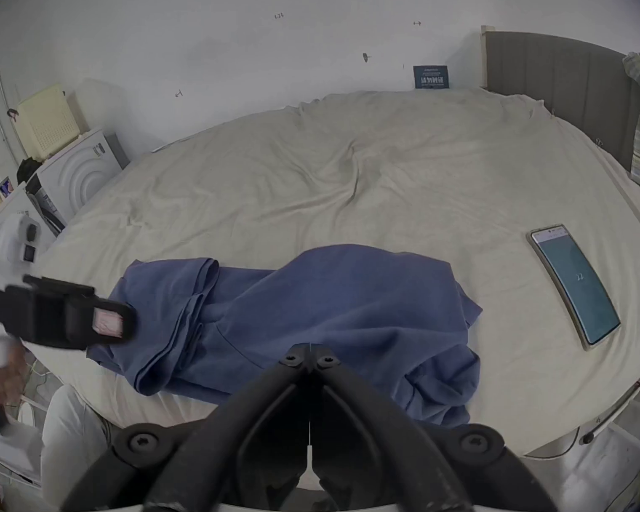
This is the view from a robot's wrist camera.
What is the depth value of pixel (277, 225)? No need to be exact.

Depth: 33 cm.

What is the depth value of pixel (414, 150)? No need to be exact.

Depth: 40 cm.

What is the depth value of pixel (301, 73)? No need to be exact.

Depth: 89 cm.

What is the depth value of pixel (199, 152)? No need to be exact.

Depth: 71 cm.

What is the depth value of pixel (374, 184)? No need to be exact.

Depth: 34 cm.

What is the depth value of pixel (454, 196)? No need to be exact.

Depth: 30 cm.

